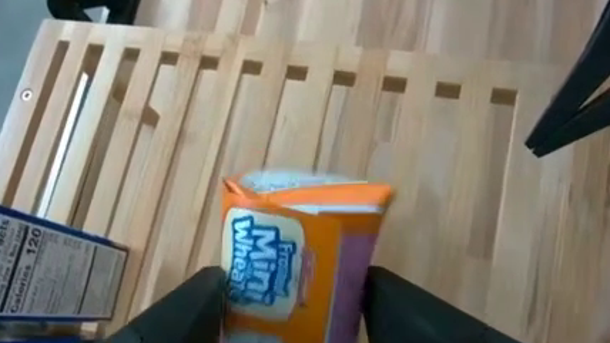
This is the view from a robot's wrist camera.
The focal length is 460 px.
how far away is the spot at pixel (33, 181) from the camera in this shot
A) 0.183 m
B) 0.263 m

B) 0.263 m

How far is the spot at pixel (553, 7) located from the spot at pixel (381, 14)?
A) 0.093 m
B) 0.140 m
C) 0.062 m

B) 0.140 m

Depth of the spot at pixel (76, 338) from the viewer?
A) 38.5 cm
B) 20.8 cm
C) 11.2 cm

B) 20.8 cm

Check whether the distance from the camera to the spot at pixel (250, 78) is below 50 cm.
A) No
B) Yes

B) Yes

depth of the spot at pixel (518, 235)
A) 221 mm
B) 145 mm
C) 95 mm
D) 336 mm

A) 221 mm

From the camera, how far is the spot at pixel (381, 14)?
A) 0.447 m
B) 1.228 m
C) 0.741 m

A) 0.447 m

